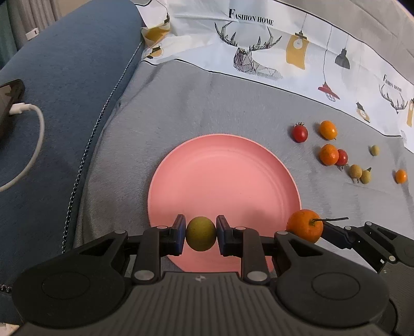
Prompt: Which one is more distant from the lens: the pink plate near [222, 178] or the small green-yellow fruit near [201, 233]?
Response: The pink plate.

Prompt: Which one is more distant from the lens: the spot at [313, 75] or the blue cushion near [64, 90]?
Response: The spot at [313, 75].

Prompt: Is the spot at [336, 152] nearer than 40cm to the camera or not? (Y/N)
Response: Y.

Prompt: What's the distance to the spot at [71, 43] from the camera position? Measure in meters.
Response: 0.176m.

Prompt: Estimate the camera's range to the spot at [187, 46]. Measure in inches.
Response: 16.1in.

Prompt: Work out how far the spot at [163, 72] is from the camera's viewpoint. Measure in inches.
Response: 13.5in.

